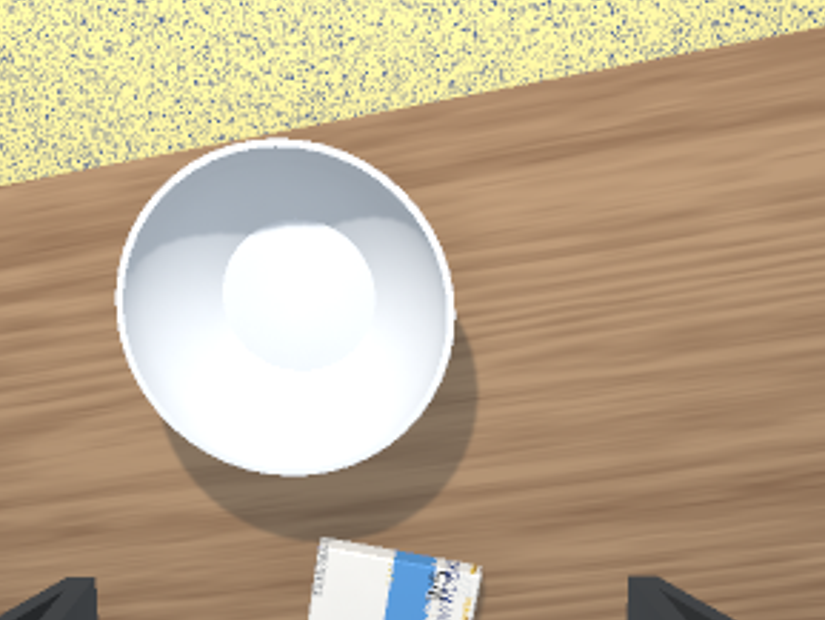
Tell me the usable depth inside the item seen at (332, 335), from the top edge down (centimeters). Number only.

4

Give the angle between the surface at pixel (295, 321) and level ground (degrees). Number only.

0

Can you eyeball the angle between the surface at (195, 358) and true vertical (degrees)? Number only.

46

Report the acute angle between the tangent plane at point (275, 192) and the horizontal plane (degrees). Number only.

42

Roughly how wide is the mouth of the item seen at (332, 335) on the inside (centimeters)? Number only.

13

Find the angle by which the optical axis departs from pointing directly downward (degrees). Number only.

13

